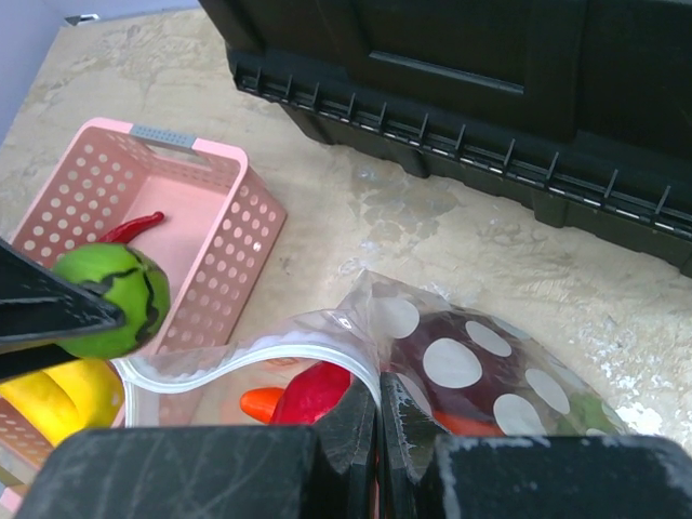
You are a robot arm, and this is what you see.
Identify whichever of the surface at 639,287 and the surface at 244,144 lies farther from the camera.
Answer: surface at 244,144
From the surface at 625,431, how far is the surface at 244,144 (mm)? A rough figure will do.
Answer: 422
Estimate how far the surface at 639,287 lies from the surface at 625,408 in the physical scene. (Unit: mm) A rough figure will do.
Answer: 84
Need depth of the surface at 13,430 from the camera. (Unit: mm) A rough figure will do.
Answer: 417
How distant is the surface at 13,430 from the surface at 151,168 (mm)? A rough figure will do.
Answer: 270
How far is the surface at 625,408 from where the picture was taken (mm)? A rough figure will do.
Answer: 287
